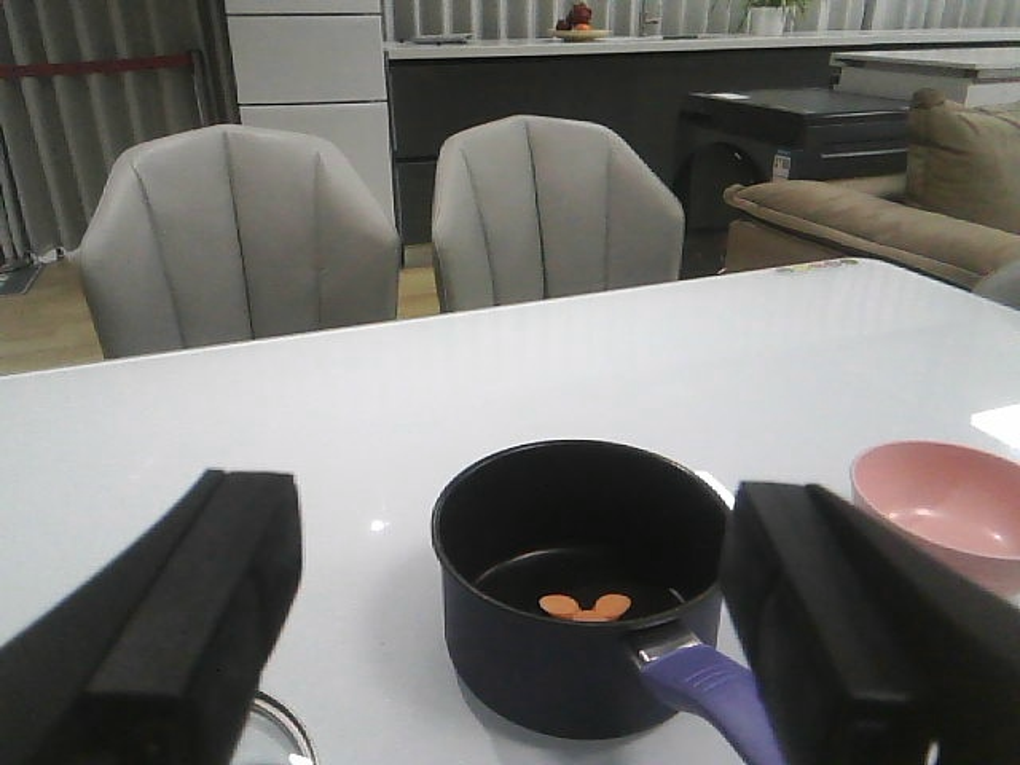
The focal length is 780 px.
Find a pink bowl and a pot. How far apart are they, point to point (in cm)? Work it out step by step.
Pink bowl: at (950, 494), depth ≈ 56.4 cm
Pot: at (582, 521), depth ≈ 52.4 cm
Difference across the image ≈ 26.7 cm
Depth difference = 56.4 − 52.4 = 4.0 cm
Straight-line distance = √(difference across the image² + depth difference²) = √(26.7² + 4.0²) = 27.0 cm
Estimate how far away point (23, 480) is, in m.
0.638
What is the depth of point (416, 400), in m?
0.760
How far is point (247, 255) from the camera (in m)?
1.350
